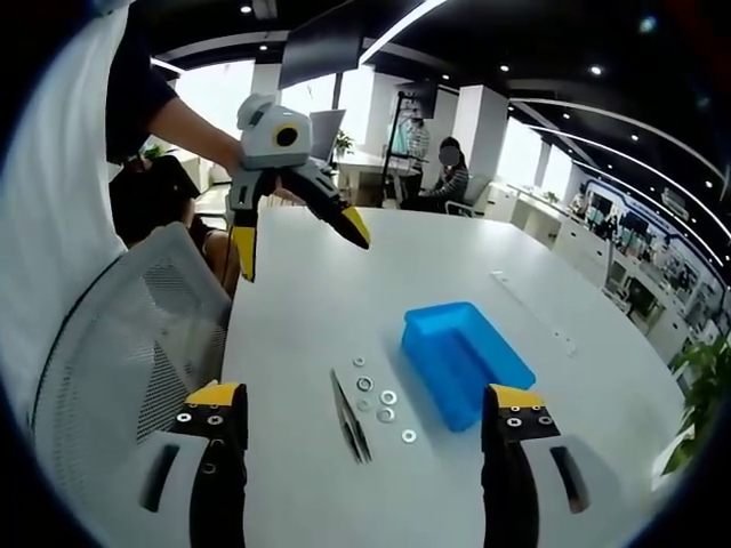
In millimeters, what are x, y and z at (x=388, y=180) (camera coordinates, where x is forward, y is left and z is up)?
(2314, -216, 1005)

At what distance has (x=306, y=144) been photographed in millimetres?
224

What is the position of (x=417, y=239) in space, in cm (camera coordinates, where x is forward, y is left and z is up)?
(67.0, -14.1, 11.5)

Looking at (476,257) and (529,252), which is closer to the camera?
(476,257)

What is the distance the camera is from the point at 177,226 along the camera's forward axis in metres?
0.249

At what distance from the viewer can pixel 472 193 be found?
6.752ft

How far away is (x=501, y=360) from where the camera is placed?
0.283 metres

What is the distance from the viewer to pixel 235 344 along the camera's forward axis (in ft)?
0.921

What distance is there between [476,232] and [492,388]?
0.842 m

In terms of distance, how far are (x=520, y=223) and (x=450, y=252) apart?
2763mm

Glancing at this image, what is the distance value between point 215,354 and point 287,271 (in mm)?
216

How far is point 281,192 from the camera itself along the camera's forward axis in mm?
276

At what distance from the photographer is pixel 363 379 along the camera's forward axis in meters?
0.273

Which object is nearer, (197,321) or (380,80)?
(197,321)

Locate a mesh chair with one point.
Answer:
(120, 331)

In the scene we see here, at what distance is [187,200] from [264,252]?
2.611 ft

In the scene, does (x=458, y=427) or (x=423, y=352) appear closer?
(x=458, y=427)

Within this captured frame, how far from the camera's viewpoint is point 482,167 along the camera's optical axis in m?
3.516
